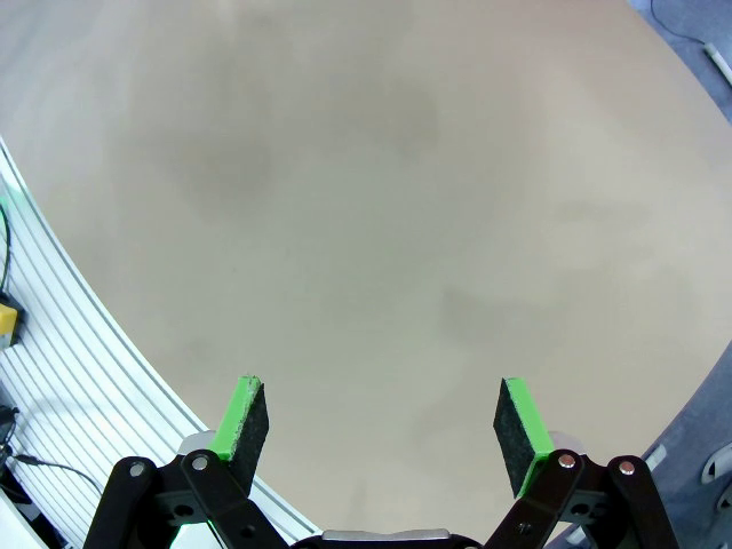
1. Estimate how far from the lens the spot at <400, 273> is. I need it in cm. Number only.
32.9
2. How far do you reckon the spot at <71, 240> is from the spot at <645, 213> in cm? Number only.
54.8
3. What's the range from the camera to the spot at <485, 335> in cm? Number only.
32.7
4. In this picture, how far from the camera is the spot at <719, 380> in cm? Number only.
98.6
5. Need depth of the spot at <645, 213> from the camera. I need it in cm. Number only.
31.3
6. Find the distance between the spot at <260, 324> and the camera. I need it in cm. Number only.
33.7
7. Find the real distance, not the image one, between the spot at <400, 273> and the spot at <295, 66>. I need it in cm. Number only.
20.0
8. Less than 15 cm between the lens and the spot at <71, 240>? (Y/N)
N
